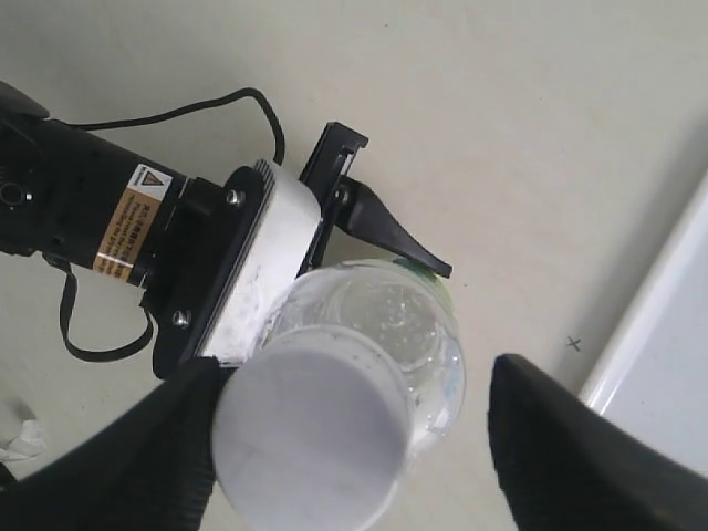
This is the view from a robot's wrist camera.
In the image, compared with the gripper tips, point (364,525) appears lower.
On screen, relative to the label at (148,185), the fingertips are lower.
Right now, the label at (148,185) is 16.3 centimetres from the gripper tips.
